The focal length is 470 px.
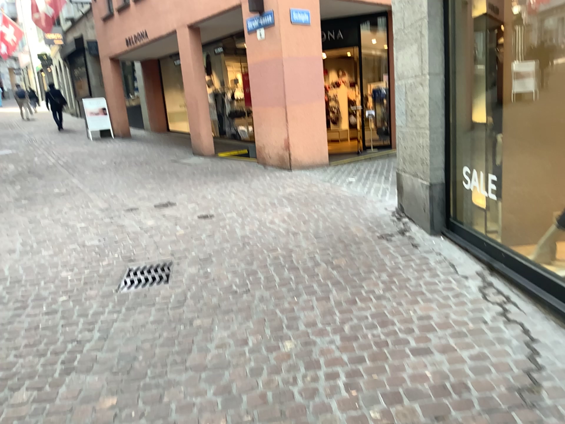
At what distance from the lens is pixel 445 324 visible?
2631 mm

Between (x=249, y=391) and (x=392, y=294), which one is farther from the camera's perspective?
(x=392, y=294)

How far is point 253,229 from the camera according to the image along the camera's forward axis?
186 inches

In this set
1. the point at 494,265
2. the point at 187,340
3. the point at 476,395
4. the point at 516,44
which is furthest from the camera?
the point at 516,44

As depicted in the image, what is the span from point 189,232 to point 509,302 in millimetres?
3093

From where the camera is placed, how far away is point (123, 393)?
2295 millimetres

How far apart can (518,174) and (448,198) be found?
63 centimetres

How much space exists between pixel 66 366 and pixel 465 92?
3476 mm

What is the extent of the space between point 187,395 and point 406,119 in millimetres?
3294

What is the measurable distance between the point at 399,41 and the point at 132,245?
3243mm

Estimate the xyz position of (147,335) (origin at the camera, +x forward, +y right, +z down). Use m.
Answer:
(2.82, -0.78, 0.74)

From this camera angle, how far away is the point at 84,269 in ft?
13.2

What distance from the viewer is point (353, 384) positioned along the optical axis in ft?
7.20

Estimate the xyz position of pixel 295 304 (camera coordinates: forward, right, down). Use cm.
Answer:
(305, 12, 60)

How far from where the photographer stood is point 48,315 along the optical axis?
3.17 metres

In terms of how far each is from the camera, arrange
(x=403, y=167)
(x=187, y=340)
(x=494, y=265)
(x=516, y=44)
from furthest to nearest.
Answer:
(x=403, y=167), (x=516, y=44), (x=494, y=265), (x=187, y=340)

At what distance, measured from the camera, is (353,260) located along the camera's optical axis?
12.2 ft

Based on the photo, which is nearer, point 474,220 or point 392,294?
point 392,294

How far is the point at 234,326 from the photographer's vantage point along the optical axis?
9.31 ft

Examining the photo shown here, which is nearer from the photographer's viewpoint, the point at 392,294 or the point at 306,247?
the point at 392,294

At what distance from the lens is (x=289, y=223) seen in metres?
4.84

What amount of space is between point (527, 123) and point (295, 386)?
3.08 meters

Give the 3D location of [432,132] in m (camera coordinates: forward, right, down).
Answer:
(3.95, 1.31, -0.67)
